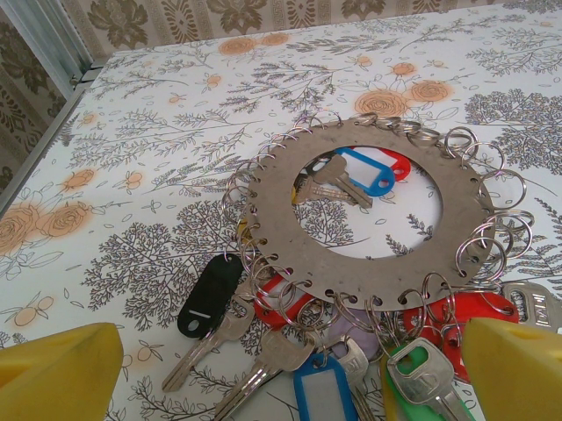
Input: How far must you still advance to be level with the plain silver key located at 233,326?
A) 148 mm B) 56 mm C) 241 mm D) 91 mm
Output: B
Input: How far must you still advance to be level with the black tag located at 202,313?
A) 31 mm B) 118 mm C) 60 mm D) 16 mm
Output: C
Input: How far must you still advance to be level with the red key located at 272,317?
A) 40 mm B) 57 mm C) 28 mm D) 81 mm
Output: B
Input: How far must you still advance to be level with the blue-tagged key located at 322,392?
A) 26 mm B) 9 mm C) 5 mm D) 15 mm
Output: A
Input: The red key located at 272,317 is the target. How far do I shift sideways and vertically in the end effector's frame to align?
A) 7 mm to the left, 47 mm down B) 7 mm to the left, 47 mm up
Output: A
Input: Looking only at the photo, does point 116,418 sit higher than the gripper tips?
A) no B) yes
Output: A
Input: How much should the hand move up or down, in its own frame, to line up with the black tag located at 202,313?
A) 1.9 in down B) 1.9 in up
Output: A
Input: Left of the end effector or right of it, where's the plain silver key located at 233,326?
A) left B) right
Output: A
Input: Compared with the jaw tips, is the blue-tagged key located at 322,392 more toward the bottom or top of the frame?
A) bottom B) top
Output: A
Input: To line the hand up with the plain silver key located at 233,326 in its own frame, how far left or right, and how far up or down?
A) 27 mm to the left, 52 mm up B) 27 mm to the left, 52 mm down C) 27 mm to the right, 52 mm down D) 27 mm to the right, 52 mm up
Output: B
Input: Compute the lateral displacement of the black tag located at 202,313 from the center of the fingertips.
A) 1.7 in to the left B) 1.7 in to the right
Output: A
